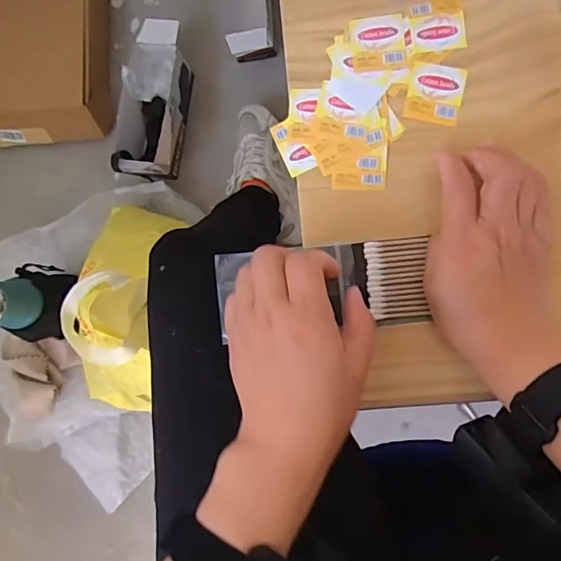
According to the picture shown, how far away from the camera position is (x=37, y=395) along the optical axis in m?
0.848

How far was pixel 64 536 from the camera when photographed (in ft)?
3.420

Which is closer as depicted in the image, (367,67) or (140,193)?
(367,67)

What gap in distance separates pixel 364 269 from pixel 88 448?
0.756 metres

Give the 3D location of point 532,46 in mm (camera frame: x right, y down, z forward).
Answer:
(183, -170, 347)

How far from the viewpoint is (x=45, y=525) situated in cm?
101.8

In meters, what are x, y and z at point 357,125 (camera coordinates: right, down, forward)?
(0.057, -0.115, 0.355)

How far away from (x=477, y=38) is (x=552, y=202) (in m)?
0.134

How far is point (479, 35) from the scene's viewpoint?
351mm

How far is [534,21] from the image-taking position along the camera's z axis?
0.348 meters

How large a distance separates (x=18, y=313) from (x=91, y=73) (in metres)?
0.483

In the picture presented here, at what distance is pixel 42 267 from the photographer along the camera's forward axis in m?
0.821

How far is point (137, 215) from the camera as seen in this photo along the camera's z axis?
76.1cm

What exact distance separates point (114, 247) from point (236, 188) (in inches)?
8.98

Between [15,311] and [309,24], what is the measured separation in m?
0.594

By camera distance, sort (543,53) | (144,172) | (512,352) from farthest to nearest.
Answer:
(144,172) → (543,53) → (512,352)

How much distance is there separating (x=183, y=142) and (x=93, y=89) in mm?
190

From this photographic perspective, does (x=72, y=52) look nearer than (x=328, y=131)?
No

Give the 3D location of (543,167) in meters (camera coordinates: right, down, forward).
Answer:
(0.182, -0.078, 0.331)

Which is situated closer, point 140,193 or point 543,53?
point 543,53

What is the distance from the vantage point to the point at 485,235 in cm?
29.9

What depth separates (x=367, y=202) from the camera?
0.350m

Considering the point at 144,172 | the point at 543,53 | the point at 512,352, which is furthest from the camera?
the point at 144,172
